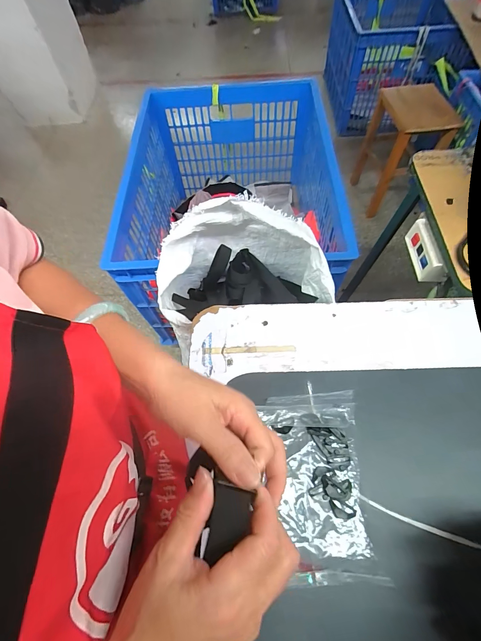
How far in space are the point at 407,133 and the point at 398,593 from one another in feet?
4.526

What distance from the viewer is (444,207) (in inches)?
21.19

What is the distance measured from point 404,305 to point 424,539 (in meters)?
0.295

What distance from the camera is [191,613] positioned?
0.169 metres

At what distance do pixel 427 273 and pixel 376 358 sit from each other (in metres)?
0.213

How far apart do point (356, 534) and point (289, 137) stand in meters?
1.299

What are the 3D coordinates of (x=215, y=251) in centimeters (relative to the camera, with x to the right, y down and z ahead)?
(-5.9, -16.0, 70.6)

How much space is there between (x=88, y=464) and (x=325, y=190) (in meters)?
1.150

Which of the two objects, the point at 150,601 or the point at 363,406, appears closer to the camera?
the point at 150,601

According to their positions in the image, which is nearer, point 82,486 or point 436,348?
point 82,486

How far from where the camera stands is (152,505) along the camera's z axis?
30.0 centimetres

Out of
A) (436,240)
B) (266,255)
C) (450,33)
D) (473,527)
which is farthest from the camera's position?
(450,33)

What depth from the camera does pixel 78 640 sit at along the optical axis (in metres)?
0.179

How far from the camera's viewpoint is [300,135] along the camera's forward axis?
118.9 centimetres

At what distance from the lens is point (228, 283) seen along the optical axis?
64.1cm

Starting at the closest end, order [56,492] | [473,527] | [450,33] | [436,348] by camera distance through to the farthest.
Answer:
1. [56,492]
2. [473,527]
3. [436,348]
4. [450,33]

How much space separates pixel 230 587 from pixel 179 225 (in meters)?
0.551

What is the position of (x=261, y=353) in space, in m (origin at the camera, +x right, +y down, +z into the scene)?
(0.031, 0.048, 0.434)

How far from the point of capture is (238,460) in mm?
208

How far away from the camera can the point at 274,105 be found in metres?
1.096

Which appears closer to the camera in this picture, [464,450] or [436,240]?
[464,450]

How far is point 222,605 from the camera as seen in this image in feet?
0.554

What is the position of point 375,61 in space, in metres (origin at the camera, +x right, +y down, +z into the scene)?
(0.686, -1.311, 1.532)
